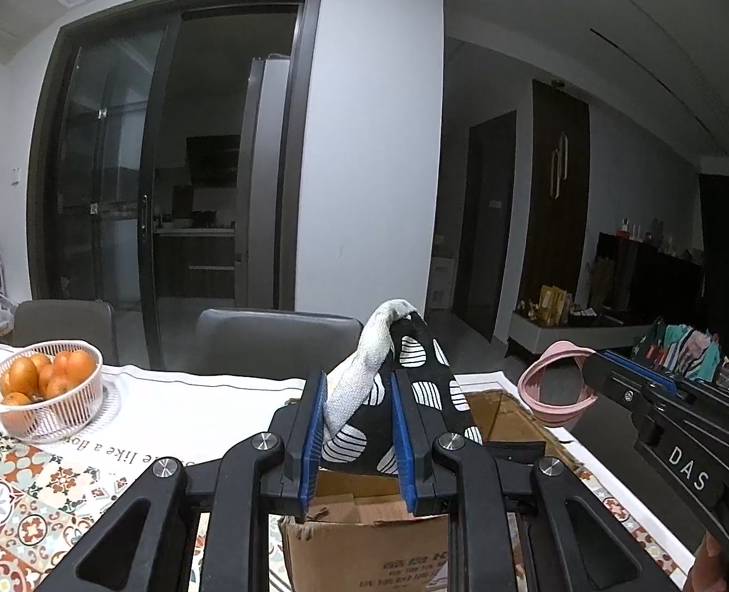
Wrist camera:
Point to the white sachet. I don't see any white sachet in this image.
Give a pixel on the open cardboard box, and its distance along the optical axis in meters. (377, 549), 0.17 m
